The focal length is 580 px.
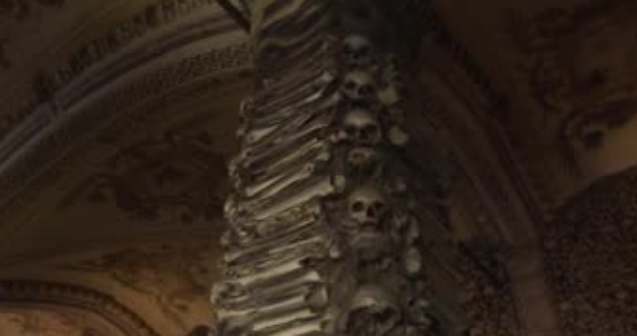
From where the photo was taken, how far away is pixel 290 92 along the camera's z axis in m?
1.75

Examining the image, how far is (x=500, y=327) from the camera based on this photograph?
11.8 ft

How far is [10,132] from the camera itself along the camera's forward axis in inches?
154

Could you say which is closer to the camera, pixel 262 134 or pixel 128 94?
pixel 262 134

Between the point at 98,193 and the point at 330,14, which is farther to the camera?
the point at 98,193

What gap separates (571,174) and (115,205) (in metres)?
3.36

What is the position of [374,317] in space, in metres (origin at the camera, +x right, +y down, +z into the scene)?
(0.11, 0.29, 1.10)

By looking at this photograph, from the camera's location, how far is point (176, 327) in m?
6.21

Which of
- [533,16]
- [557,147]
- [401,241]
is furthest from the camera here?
[557,147]

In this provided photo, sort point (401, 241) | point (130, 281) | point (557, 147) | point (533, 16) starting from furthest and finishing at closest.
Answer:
1. point (130, 281)
2. point (557, 147)
3. point (533, 16)
4. point (401, 241)

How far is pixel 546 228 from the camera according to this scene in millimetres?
3894

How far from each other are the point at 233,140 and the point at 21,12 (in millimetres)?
1435

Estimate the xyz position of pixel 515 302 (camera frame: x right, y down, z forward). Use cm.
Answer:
(125, 85, 362)

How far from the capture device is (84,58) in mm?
3476

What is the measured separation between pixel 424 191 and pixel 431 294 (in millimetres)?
336

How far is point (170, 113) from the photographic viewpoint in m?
3.41

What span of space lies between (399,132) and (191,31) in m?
1.85

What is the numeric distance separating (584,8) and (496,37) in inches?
17.9

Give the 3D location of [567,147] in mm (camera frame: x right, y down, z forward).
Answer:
(1634, -126, 3825)

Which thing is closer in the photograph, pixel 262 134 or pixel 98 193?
pixel 262 134

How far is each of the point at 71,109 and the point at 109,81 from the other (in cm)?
41

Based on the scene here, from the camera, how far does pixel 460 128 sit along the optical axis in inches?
136

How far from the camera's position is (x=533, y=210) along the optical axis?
3.86m
